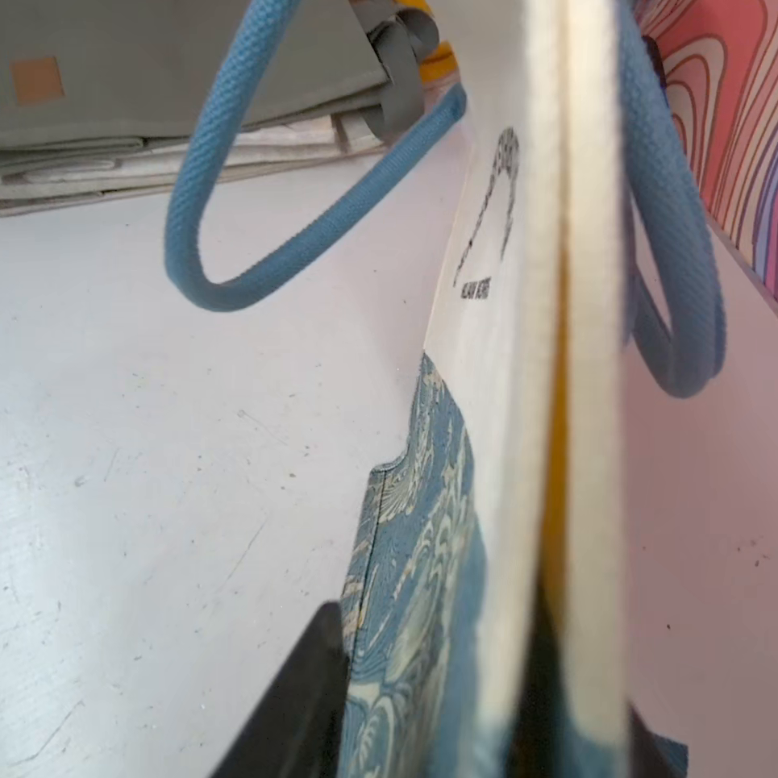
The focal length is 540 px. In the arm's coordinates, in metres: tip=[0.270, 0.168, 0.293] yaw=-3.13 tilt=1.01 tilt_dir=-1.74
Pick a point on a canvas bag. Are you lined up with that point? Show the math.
Canvas bag: pixel (534, 517)
Where the gripper would land if lowered straight down: (325, 644)
Gap right in the image ≈ -0.002 m
Gap up in the image ≈ 0.010 m
Image right, in the arm's axes = (cos(yaw), sin(yaw)) = (cos(-3.13), sin(-3.13)) = (-1.000, -0.012)
Image up, in the arm's axes = (-sin(yaw), cos(yaw)) = (0.012, -1.000)
Move = gap right × image right + gap up × image up = -0.002 × (-1.000, -0.012) + 0.010 × (0.012, -1.000) = (0.002, -0.010) m
Target = tip + move = (0.270, 0.168) + (0.002, -0.010) = (0.272, 0.158) m
Length of the move = √(0.002² + (-0.010)²) = 0.010 m
Lined up (within 0.02 m)? 0.010 < 0.02, so yes
